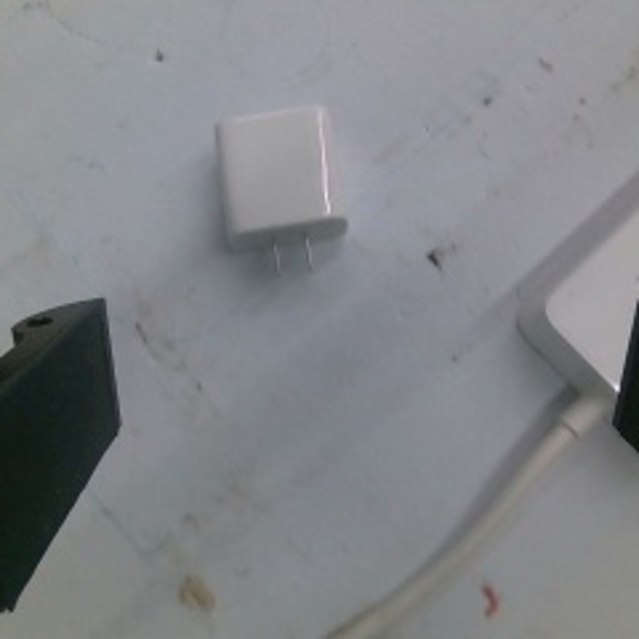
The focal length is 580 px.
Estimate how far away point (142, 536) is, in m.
0.226
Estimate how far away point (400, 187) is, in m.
0.248
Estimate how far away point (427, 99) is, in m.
0.255
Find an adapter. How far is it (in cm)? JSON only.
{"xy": [278, 179], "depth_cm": 22.2}
